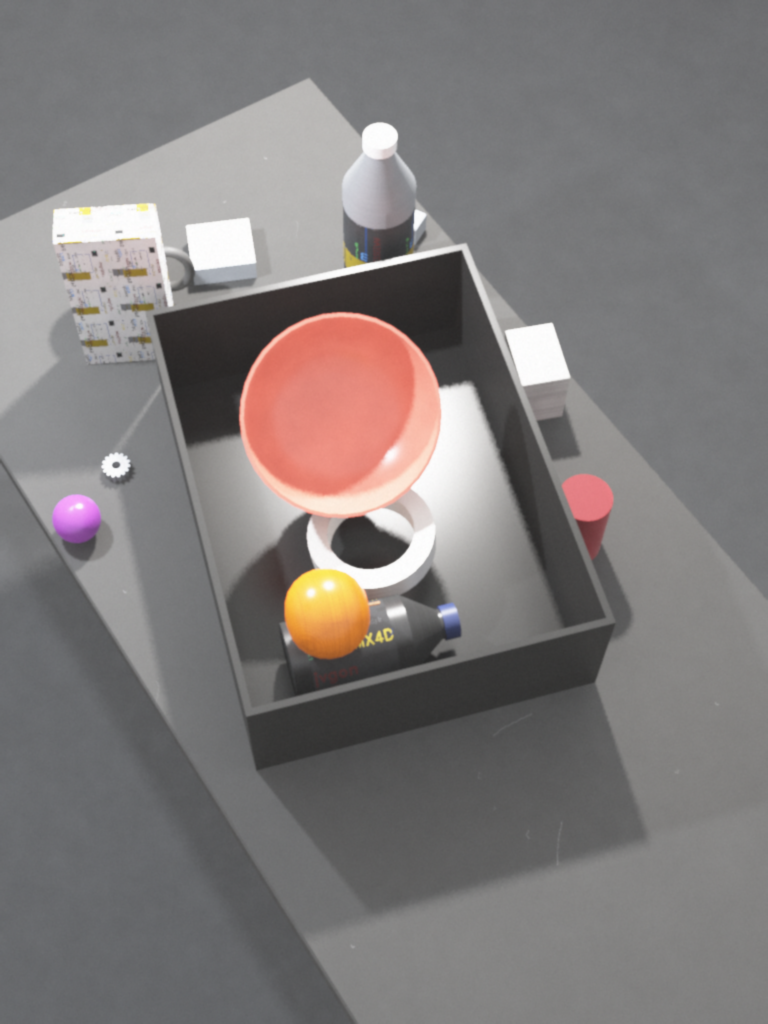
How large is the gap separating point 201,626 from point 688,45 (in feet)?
5.895

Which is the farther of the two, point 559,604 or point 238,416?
point 238,416

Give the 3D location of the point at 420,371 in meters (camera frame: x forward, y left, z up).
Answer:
(1.256, -0.031, 0.120)

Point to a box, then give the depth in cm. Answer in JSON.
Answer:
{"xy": [222, 251], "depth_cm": 146.8}

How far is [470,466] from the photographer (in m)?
1.373

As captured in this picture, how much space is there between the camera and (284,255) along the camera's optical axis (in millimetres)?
1499

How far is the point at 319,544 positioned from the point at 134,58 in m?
1.632

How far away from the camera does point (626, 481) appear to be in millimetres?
1370

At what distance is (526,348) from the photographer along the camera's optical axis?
1.365 metres

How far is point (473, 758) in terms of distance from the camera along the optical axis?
123.4 cm

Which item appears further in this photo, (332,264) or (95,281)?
(332,264)

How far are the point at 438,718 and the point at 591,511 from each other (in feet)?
0.721

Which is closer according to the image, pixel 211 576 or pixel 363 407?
pixel 211 576

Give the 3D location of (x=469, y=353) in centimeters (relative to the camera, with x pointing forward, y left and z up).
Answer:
(142.0, -8.3, 15.3)

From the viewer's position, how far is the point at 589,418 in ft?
4.608

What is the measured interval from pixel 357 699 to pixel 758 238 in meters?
1.546

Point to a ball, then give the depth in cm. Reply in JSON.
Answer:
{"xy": [76, 519], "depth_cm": 129.8}

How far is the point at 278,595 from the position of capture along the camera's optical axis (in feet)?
4.278

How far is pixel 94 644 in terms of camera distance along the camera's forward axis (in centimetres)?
205.1
